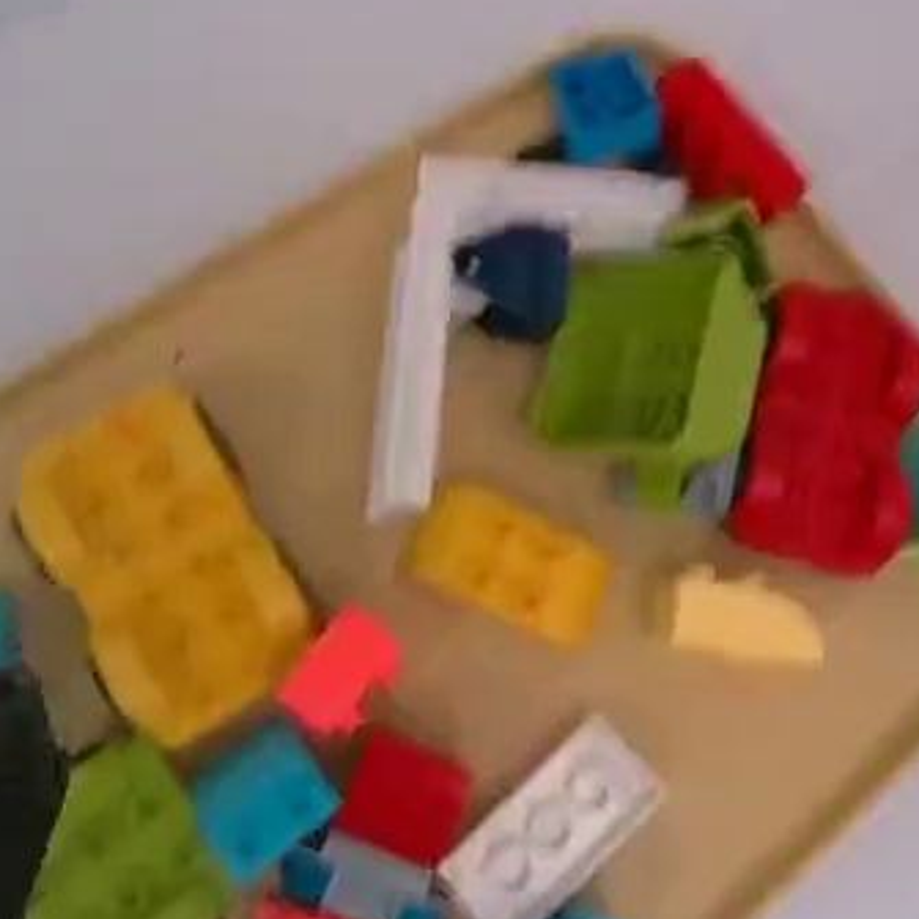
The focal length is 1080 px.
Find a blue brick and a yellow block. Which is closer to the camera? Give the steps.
Blue brick: pixel (607, 100), depth ≈ 37.8 cm
Yellow block: pixel (497, 555), depth ≈ 32.9 cm
Compare the depths: 32.9 < 37.8
Closer: yellow block
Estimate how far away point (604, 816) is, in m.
0.320
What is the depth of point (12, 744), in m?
0.087
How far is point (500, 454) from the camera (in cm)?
36.0
